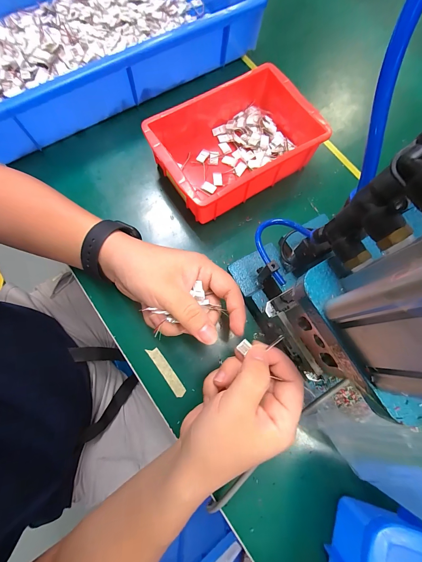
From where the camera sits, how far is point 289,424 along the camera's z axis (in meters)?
0.196

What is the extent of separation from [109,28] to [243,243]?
371 mm

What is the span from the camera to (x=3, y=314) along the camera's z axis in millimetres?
336

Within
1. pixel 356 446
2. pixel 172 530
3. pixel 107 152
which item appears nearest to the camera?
pixel 172 530

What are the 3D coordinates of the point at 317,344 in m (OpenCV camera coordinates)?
(0.079, 0.047, 0.189)

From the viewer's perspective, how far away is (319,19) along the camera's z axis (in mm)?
434

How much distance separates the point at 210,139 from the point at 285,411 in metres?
0.348

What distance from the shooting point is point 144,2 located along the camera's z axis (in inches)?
15.06

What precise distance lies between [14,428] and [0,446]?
22mm

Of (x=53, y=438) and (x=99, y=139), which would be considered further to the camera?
(x=99, y=139)

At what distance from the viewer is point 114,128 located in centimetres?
36.4

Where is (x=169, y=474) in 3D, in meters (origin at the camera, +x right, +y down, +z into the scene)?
(-0.034, 0.157, 0.207)

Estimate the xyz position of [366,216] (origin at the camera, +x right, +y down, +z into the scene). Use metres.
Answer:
(0.064, -0.027, 0.106)

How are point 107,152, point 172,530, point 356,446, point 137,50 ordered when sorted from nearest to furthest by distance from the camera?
point 172,530
point 356,446
point 137,50
point 107,152

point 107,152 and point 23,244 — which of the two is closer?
point 23,244

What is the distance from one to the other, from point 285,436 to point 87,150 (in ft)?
1.315

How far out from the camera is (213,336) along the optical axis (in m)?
0.225

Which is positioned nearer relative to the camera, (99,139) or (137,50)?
(137,50)

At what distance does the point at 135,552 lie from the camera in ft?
0.717

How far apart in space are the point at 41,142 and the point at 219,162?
0.758 feet

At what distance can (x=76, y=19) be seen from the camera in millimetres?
376

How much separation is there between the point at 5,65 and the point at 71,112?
11.4cm

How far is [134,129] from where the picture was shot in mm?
365
